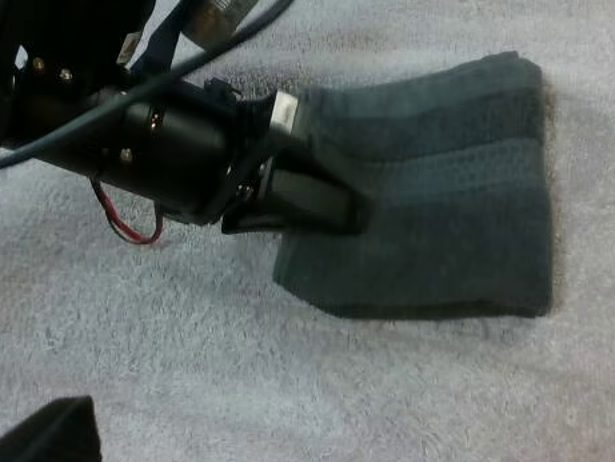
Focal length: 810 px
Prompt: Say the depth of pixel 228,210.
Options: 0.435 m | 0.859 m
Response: 0.435 m

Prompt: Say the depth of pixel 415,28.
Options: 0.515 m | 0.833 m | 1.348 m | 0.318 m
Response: 0.515 m

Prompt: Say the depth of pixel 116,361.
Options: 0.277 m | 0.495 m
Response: 0.495 m

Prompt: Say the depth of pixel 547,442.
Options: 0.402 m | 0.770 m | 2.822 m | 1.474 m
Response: 0.402 m

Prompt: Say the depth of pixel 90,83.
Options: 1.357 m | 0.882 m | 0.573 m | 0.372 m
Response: 0.372 m

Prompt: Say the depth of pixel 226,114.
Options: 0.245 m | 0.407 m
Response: 0.407 m

